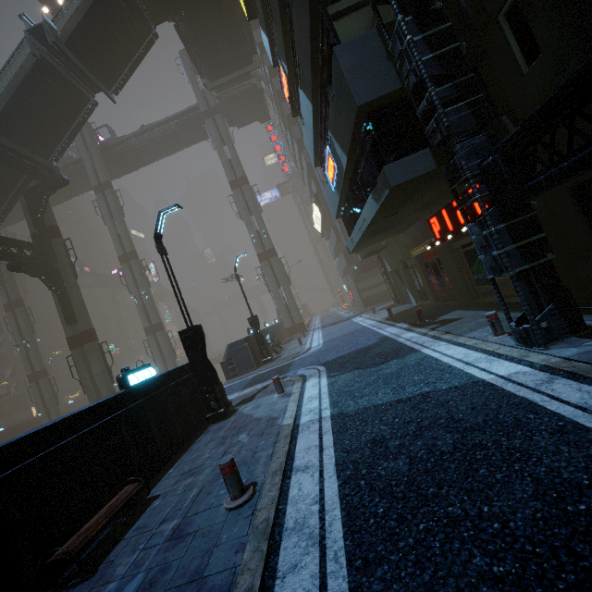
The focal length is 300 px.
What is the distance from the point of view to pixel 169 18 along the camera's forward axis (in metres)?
22.1

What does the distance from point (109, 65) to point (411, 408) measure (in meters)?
29.5

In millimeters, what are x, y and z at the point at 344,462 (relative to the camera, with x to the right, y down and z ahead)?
(693, 2371, 4227)

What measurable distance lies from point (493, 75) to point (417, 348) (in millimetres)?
6765

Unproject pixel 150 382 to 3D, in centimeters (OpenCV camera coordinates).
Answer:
(-386, 229, 784)

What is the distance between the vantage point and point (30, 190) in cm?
2347

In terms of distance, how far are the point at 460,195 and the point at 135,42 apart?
2671cm

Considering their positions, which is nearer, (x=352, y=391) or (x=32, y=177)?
(x=352, y=391)

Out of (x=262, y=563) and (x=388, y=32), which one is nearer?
(x=262, y=563)

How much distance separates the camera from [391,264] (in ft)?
64.1

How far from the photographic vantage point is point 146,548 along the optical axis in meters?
4.01

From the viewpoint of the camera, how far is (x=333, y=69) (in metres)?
7.28

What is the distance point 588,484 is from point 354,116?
7.55m

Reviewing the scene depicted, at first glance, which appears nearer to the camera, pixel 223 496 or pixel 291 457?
pixel 223 496

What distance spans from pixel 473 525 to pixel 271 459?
11.3 feet

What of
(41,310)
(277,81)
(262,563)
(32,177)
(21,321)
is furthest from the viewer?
(41,310)

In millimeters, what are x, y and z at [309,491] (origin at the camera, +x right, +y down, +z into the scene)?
(175, 2553, 3863)

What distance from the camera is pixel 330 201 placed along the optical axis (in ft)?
48.5

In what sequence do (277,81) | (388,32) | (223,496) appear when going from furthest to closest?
(277,81)
(388,32)
(223,496)

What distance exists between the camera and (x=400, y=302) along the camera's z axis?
2166 cm

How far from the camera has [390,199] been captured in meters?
7.60

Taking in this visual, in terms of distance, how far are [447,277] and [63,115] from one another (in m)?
28.4

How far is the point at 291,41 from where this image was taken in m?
11.3
